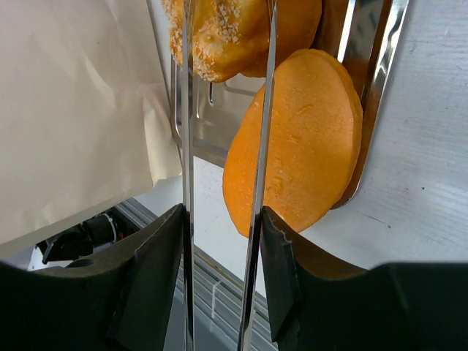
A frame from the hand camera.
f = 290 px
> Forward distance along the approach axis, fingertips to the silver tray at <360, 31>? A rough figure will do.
~14 cm.
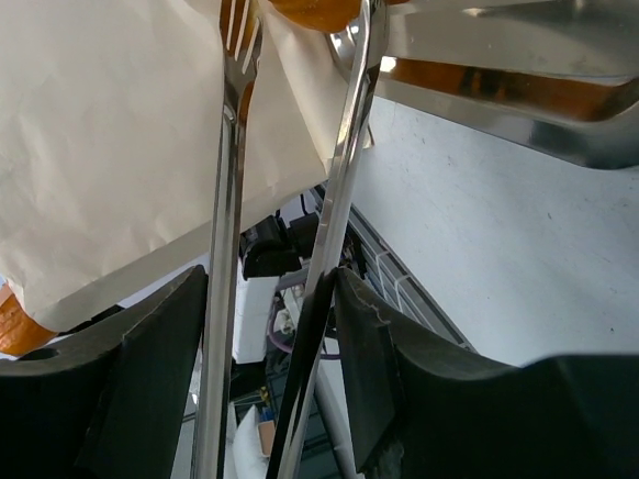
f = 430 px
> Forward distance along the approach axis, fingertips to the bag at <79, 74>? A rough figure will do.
~17 cm.
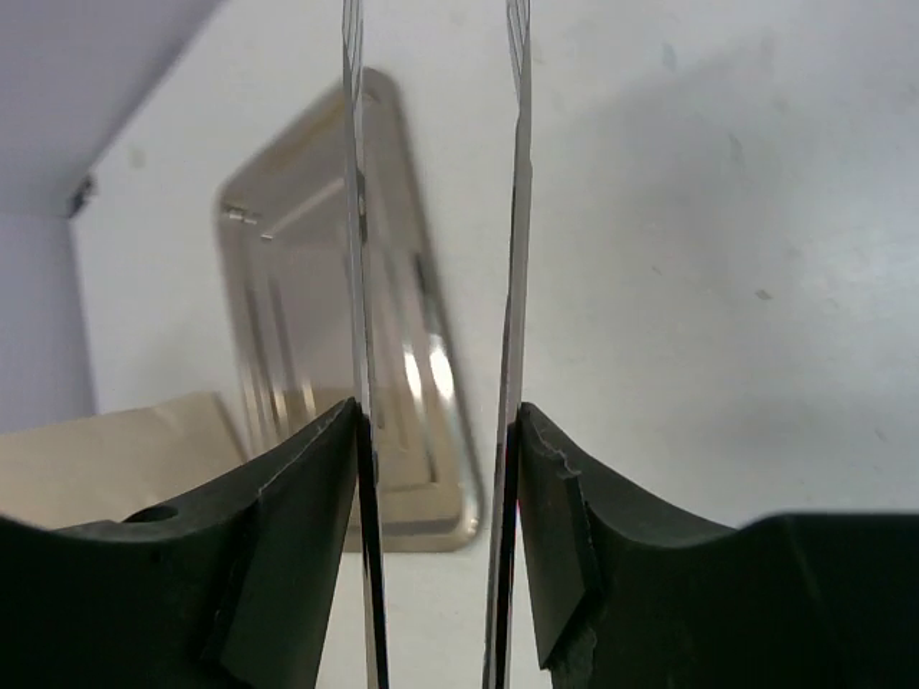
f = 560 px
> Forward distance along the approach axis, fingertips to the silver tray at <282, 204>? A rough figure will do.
~35 cm.
